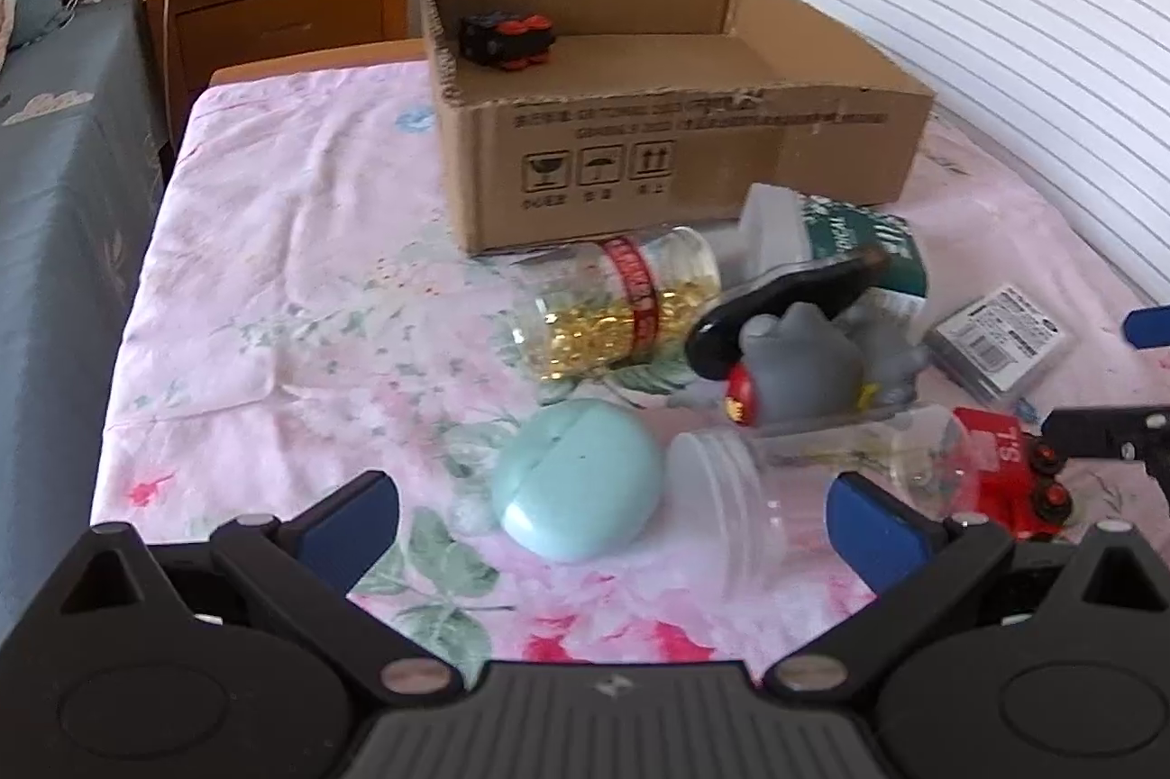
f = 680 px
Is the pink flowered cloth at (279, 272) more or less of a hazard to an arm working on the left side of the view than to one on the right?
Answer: More
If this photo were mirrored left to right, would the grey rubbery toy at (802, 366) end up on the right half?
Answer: No
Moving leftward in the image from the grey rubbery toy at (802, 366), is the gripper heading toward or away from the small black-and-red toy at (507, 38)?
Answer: Toward
